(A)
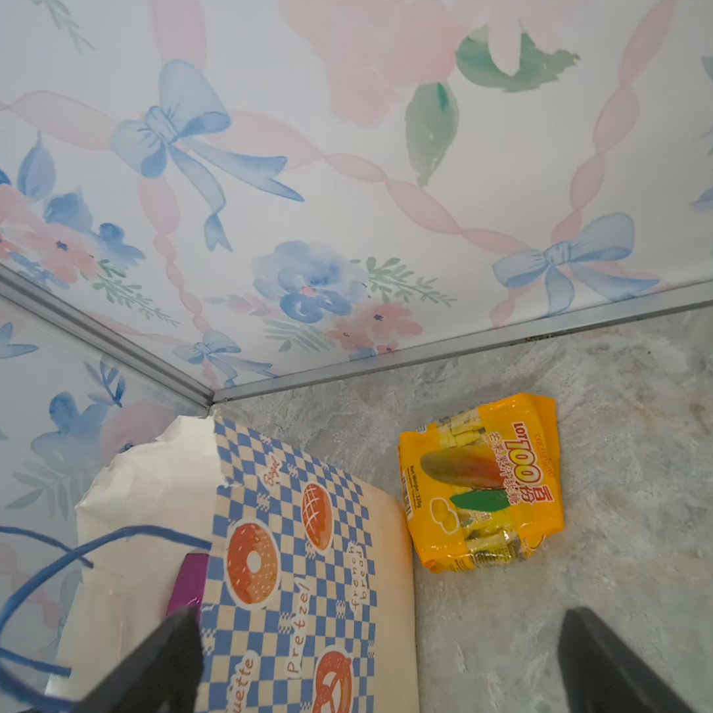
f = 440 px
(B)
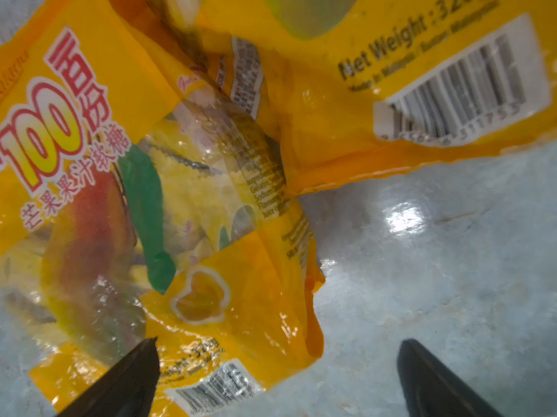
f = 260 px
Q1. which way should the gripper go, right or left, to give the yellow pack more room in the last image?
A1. Right

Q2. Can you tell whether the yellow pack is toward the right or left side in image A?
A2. Right

